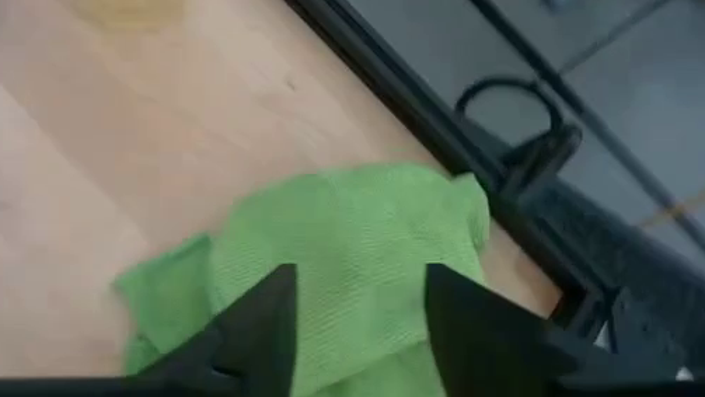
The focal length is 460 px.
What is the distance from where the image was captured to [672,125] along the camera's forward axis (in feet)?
5.91

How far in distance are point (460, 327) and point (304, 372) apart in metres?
0.11

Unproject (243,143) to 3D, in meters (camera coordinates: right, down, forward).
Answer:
(-0.063, -0.031, 0.258)

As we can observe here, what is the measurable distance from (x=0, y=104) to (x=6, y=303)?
98mm

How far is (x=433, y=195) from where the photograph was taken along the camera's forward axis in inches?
8.41

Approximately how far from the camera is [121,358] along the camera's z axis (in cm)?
20.8

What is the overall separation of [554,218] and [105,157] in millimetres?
268

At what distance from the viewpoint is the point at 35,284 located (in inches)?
7.94

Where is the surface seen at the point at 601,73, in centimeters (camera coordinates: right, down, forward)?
(90.7, -45.6, 172.6)

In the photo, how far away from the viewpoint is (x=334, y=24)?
281 millimetres

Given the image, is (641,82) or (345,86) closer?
(345,86)

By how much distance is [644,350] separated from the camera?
30.3cm

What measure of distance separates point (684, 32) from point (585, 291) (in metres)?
2.21

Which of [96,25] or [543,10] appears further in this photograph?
[543,10]

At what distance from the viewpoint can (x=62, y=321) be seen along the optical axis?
20.2 cm

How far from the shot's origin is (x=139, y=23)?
246 mm

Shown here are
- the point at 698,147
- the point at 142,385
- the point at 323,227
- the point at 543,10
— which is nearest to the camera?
the point at 142,385

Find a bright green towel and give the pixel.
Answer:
[345,223]
